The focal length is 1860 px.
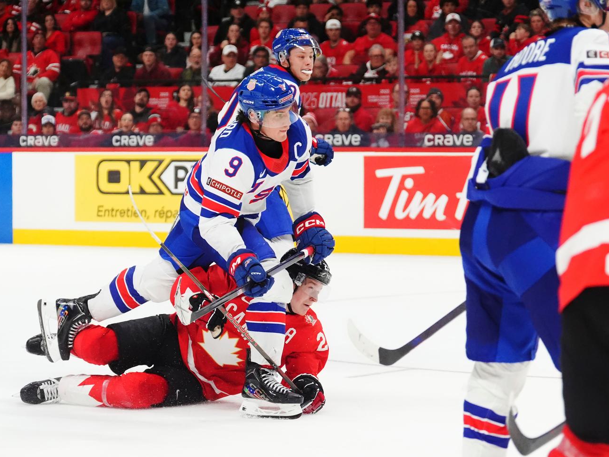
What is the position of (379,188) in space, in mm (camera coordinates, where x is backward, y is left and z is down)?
(-14314, -579, -306)

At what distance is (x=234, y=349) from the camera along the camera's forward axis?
5738 mm

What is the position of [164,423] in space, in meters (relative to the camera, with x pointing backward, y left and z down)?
(-5.32, 0.40, 0.56)

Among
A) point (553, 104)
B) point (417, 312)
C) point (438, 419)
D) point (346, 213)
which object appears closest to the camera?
point (553, 104)

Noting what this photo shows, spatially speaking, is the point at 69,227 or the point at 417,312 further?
the point at 69,227

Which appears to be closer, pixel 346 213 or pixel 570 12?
pixel 570 12

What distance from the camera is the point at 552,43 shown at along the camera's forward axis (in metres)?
3.45

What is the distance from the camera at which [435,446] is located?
4.82 meters

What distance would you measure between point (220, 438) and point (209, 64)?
10.4 metres

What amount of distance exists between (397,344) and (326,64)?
688 cm

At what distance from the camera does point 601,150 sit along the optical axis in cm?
249

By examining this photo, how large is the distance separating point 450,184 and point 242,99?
27.9 feet

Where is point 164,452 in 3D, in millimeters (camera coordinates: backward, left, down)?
(-4745, 359, 571)

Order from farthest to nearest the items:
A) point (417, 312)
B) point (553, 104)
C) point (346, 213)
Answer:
point (346, 213) > point (417, 312) > point (553, 104)

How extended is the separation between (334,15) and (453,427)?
10806 mm

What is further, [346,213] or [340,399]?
[346,213]

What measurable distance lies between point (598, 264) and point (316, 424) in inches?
115

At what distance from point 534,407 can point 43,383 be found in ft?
4.96

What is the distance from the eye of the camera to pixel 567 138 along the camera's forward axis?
335 cm

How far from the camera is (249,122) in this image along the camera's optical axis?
18.6 feet

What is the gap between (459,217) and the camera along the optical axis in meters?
13.9

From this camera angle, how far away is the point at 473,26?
14.0 metres

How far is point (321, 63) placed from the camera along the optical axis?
14407 millimetres
